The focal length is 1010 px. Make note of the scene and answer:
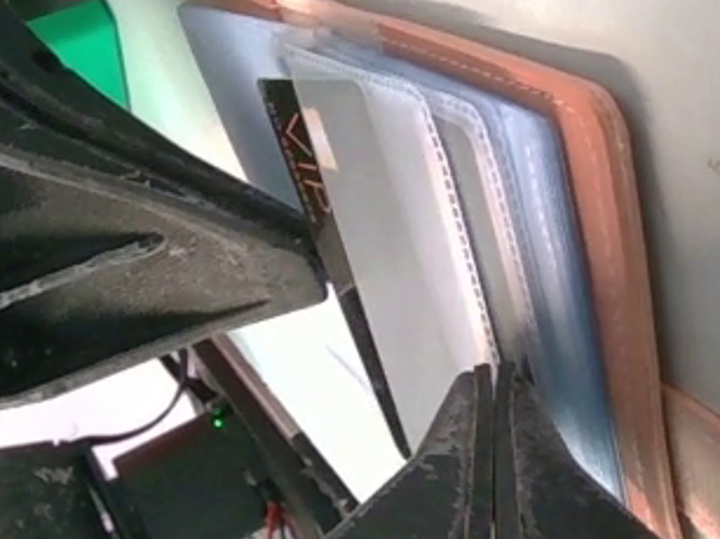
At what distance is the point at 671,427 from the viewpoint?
0.13m

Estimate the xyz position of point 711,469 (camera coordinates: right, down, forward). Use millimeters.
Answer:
(44, 25, 121)

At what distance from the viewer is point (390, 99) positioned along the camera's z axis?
0.489 ft

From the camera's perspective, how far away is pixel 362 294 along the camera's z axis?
0.20m

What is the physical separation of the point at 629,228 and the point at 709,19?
2.9 centimetres

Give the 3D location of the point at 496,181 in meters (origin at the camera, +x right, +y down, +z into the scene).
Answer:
(0.018, -0.011, 0.130)

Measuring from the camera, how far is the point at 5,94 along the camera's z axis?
0.23 metres

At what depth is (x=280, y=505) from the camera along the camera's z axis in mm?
469

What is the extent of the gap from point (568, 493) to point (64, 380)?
0.543 feet

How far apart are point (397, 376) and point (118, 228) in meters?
0.07

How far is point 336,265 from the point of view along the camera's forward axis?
0.21 m

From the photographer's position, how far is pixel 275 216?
22.1 cm

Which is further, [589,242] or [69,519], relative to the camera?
[69,519]

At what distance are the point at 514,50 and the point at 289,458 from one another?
33.9cm

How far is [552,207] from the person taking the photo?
0.12 m

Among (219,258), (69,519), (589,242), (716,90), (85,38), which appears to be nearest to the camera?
(716,90)

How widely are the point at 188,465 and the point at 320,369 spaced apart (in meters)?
0.17

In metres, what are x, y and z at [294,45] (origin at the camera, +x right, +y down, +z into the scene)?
(-0.011, -0.039, 0.181)

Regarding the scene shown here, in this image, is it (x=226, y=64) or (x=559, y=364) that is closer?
(x=559, y=364)

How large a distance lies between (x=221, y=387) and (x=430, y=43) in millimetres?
384

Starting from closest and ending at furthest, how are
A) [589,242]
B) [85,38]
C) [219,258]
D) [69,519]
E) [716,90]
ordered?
[716,90]
[589,242]
[219,258]
[85,38]
[69,519]

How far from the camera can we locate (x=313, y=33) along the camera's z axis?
7.04 inches
